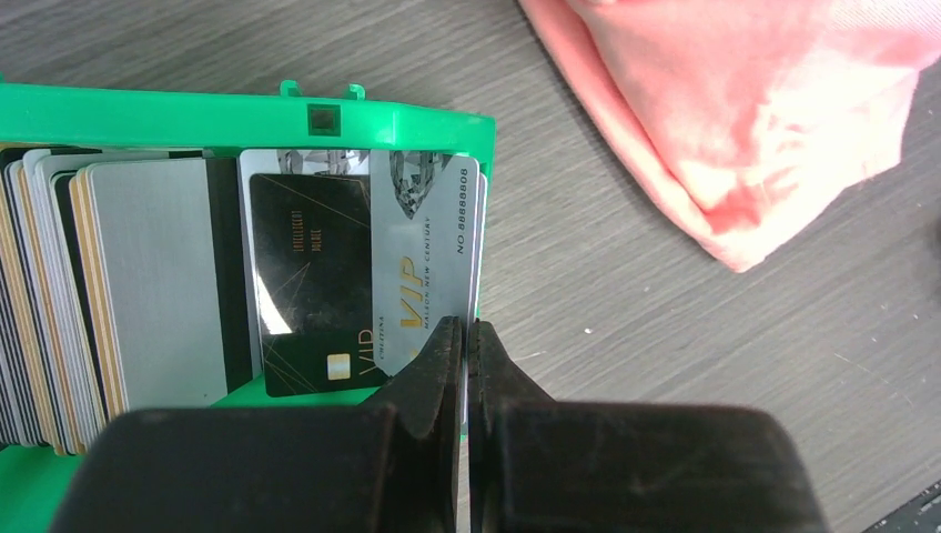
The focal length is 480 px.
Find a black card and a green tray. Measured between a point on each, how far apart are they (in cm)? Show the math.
Black card: at (309, 208), depth ≈ 15.8 cm
Green tray: at (50, 116), depth ≈ 10.1 cm
Difference in the image plane ≈ 3.8 cm
Depth difference = 15.8 − 10.1 = 5.7 cm
Distance = √(difference in the image plane² + depth difference²) = √(3.8² + 5.7²) = 6.9 cm
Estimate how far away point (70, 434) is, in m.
0.156
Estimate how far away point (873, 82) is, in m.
0.177
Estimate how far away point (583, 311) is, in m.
0.232
